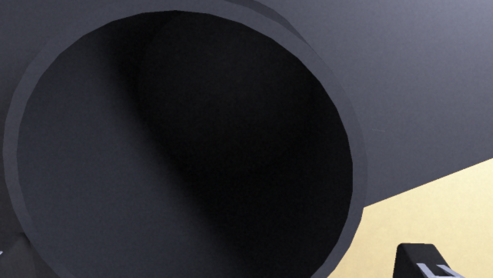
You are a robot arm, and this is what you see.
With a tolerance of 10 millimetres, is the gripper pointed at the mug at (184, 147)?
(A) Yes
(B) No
(B)
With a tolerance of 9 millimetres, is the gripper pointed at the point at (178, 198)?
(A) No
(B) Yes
(A)
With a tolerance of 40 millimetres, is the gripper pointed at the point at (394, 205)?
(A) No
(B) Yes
(A)
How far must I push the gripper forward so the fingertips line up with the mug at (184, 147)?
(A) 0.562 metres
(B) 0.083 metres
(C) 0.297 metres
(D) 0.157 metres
(B)
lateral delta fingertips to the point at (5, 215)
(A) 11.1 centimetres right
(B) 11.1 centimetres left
(B)
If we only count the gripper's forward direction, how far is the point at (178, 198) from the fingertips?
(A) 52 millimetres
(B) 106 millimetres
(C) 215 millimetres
(A)
